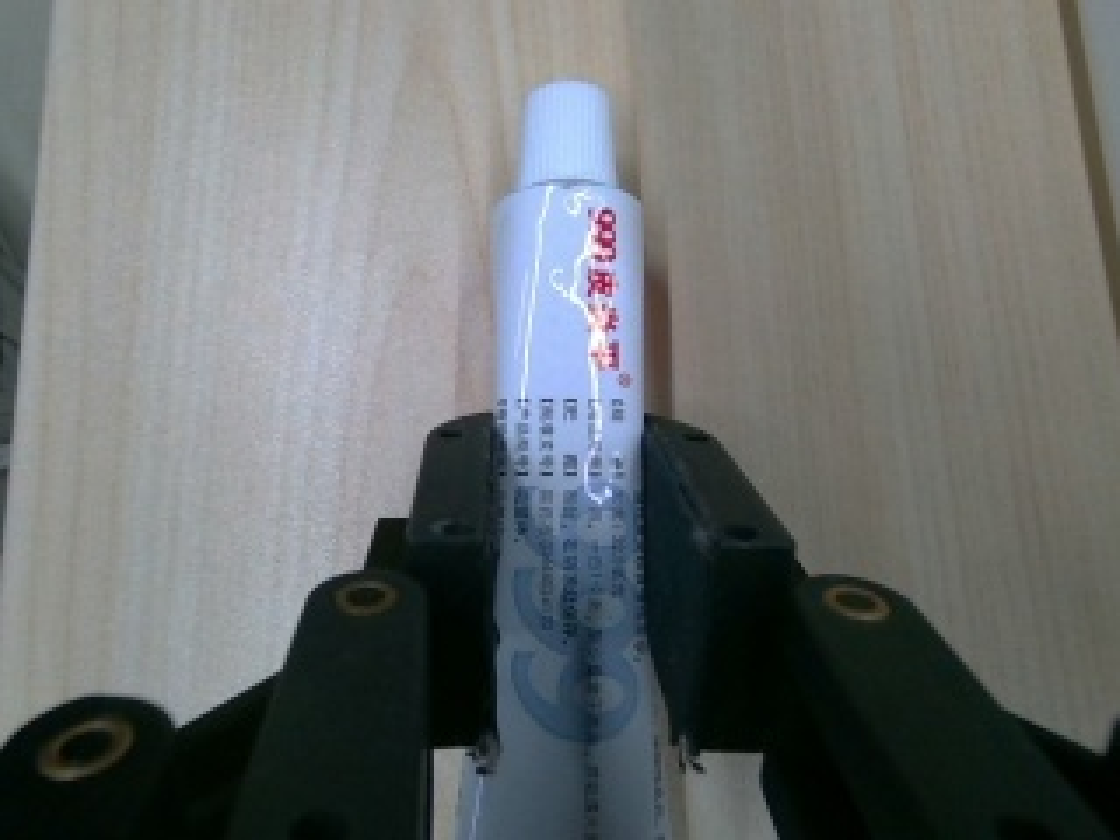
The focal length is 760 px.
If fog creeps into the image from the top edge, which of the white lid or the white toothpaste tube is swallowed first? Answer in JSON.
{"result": "the white lid"}

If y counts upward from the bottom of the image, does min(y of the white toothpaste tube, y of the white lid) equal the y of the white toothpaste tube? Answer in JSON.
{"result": "yes"}

